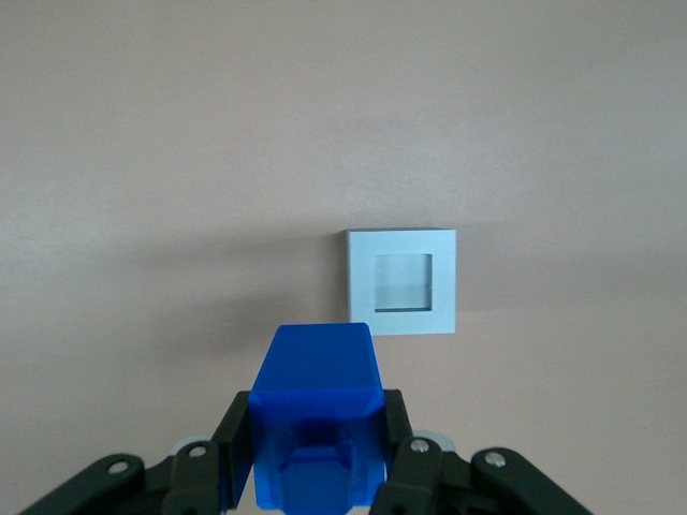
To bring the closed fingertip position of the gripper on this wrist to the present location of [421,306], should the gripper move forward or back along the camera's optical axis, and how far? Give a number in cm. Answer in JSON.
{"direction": "forward", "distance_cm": 21.2}

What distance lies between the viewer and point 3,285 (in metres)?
0.418

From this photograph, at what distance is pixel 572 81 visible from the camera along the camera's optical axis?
1.383 feet

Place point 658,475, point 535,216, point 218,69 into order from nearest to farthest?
point 218,69 → point 535,216 → point 658,475

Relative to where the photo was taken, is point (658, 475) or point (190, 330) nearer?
point (190, 330)

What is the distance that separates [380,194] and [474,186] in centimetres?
9.9

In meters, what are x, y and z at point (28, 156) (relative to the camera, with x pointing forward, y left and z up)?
(0.407, 0.318, 0.102)

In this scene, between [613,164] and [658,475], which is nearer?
[613,164]

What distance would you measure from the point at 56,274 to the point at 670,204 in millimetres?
648

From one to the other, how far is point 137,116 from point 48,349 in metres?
0.258

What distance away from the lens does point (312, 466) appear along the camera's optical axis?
12.2 cm

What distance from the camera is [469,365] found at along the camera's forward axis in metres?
0.447

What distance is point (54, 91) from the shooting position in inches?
15.84

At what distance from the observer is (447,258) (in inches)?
13.89

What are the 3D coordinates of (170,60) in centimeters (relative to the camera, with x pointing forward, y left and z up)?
(40.4, 17.6, 19.5)

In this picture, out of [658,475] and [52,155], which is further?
[658,475]

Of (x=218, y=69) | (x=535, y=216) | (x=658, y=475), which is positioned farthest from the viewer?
(x=658, y=475)

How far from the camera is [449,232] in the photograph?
351mm

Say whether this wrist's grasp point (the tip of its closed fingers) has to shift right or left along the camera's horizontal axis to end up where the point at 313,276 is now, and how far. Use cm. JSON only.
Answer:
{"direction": "left", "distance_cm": 2.6}

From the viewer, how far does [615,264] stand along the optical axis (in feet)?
1.450

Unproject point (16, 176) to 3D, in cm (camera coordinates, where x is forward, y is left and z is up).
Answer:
(40.8, 33.1, 8.2)

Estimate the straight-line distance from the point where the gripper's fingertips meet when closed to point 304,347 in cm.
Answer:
2.8

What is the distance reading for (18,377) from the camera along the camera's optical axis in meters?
0.428

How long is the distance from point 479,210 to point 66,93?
43.0cm

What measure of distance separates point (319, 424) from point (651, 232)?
18.13 inches

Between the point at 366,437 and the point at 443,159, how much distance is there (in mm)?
343

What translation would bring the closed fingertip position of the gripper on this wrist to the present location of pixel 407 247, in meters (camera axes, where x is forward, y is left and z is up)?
(0.196, -0.060, 0.063)
